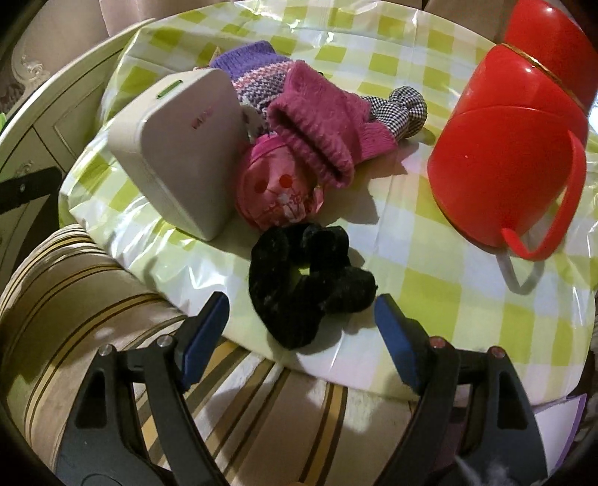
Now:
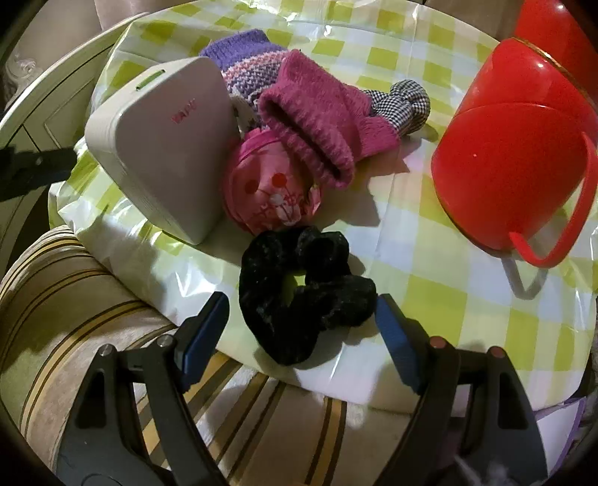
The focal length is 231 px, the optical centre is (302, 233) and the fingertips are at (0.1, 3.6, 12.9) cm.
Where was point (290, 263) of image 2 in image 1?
[296, 255]
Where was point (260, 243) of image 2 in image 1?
[269, 238]
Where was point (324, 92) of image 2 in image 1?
[326, 100]
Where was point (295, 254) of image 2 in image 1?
[300, 247]
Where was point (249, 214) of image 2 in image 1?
[258, 211]
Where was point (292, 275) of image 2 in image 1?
[297, 267]
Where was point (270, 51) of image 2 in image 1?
[276, 62]
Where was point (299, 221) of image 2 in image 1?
[304, 218]
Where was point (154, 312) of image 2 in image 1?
[165, 303]
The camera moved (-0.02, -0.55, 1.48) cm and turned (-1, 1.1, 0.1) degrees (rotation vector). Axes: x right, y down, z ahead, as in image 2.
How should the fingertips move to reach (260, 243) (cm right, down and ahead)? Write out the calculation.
Match in image 1: (269, 238)
Lens distortion: small
Corrected for the turn = (269, 238) rotated by (1, -1.1, -0.1) degrees = (264, 234)
Disparity in y = 234 − 243 = -9 px, too small to triangulate
Depth ≈ 14.2 cm
Right of the camera = (x − centre x) × depth / focal length = (260 − 302) × 14.2 / 231 = -2.6 cm
Down from the camera = (y − centre y) × depth / focal length = (243 − 233) × 14.2 / 231 = 0.6 cm
Offset = (right, down, depth) − fingertips = (-2.6, 0.6, 14.2) − (0.1, 3.6, 12.9) = (-2.7, -3.0, 1.3) cm
Between the fingers? no
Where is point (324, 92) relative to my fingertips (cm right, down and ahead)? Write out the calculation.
Match in image 1: (326, 100)
Lens distortion: too large to triangulate
Depth ≈ 14.6 cm
Right of the camera ≈ 1.7 cm
Down from the camera ≈ -10.3 cm
Offset = (right, down, depth) − fingertips = (1.7, -10.3, 14.6) − (0.1, 3.6, 12.9) = (1.6, -13.9, 1.7) cm
Between the fingers? no
